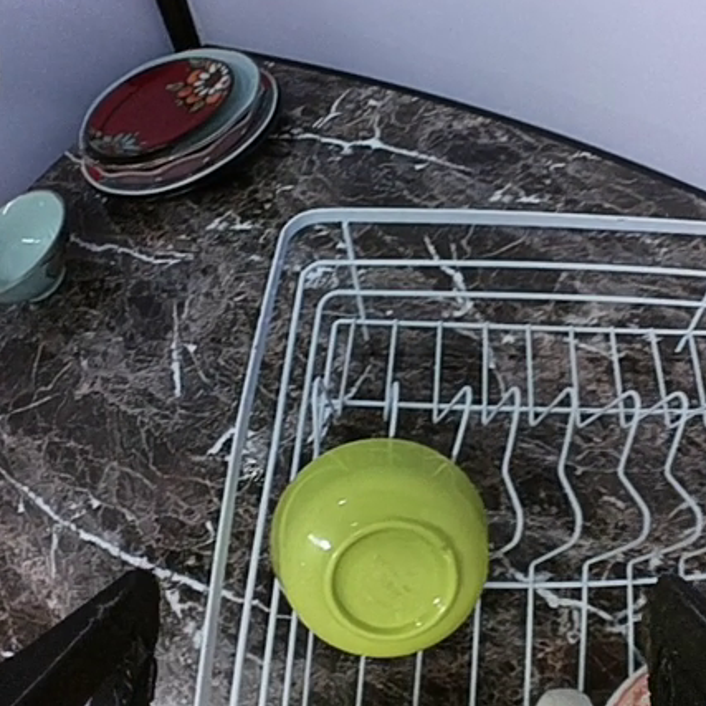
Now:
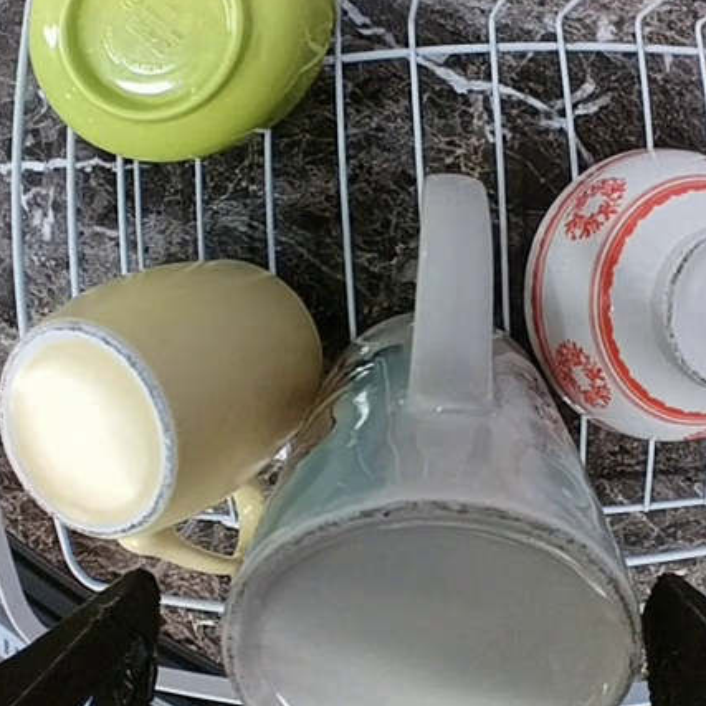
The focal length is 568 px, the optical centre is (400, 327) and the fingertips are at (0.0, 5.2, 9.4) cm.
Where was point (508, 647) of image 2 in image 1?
out of view
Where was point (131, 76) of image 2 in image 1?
[369, 608]
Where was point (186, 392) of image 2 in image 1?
out of view
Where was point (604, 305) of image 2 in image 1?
out of view
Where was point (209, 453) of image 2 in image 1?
out of view
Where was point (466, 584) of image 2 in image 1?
out of view
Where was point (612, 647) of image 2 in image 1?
out of view
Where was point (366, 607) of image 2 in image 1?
out of view
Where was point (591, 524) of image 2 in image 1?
out of view
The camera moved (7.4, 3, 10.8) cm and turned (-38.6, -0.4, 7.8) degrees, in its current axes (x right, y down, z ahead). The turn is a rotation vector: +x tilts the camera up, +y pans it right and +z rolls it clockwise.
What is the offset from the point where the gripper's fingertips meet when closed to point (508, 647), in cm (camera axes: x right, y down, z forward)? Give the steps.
Same point in image 1: out of view, so can't triangulate
Depth by eye: about 8.0 cm
Right of the camera: about 1.7 cm
Down from the camera: about 5.2 cm
From the fingertips = (right, down, depth) - fingertips = (1.7, 5.2, 8.0) - (0.0, 5.2, 9.4) = (1.7, 0.0, -1.4) cm
Between the fingers? yes
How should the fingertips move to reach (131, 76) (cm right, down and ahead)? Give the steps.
Same point in image 1: (369, 608)
Lens distortion: too large to triangulate
Depth by eye: about 14.5 cm
Right of the camera: about -8.0 cm
Down from the camera: about -7.5 cm
From the fingertips = (right, down, depth) - fingertips = (-8.0, -7.5, 14.5) - (0.0, 5.2, 9.4) = (-8.0, -12.7, 5.1) cm
Between the fingers? no
